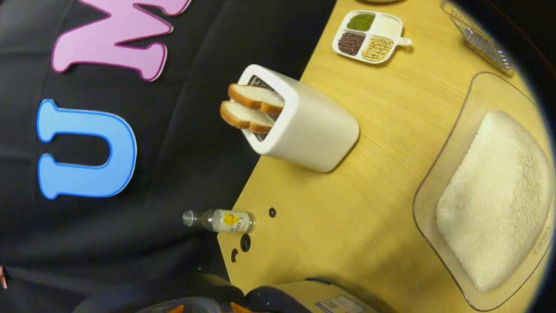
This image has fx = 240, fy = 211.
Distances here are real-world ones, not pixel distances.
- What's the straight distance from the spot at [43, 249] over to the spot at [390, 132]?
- 1.100m
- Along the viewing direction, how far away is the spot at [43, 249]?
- 0.463m
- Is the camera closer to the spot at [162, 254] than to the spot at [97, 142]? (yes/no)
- no
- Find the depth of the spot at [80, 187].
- 0.478m
